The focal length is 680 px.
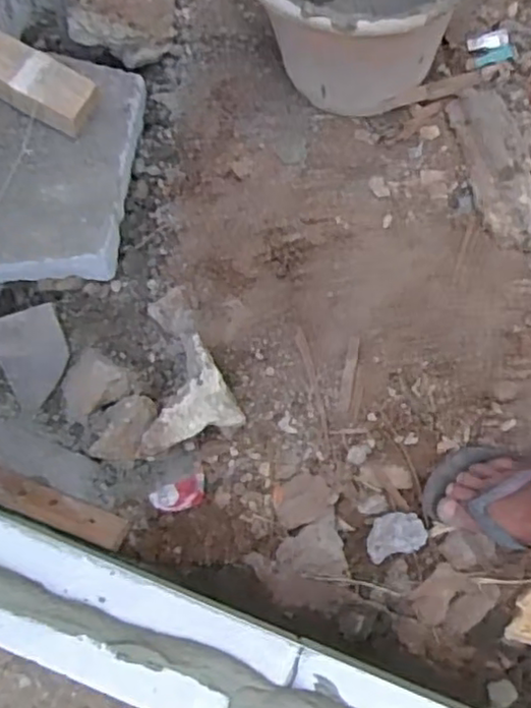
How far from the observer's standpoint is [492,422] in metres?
0.807

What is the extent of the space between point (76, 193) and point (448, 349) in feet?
1.580

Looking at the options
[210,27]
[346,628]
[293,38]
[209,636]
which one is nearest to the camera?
[209,636]

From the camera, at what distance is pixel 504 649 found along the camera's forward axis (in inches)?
30.39

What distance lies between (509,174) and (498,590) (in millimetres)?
487

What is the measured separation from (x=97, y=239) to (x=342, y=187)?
299mm

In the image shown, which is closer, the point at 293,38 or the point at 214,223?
the point at 293,38

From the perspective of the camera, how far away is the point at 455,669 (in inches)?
29.88

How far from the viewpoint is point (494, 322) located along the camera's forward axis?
771mm

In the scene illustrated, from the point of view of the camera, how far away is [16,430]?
2.860 feet

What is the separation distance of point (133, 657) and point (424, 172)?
22.80 inches

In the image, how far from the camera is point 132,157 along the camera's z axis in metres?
0.861

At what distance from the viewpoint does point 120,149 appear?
2.803ft

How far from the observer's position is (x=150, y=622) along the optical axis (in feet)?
1.944

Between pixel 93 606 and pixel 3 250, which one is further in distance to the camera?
pixel 3 250

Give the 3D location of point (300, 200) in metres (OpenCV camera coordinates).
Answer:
(0.040, -0.173, 0.770)

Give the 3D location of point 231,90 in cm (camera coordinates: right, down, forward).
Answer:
(-4.0, -31.4, 82.0)

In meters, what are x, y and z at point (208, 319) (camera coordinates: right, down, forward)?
(-0.072, -0.043, 0.869)

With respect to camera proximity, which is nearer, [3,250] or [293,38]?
[293,38]

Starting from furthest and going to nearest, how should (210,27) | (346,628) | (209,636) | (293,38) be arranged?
(210,27) > (346,628) > (293,38) > (209,636)

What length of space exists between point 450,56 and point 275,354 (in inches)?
16.14

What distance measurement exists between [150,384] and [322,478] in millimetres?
256

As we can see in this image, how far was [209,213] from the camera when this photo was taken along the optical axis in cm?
83.5
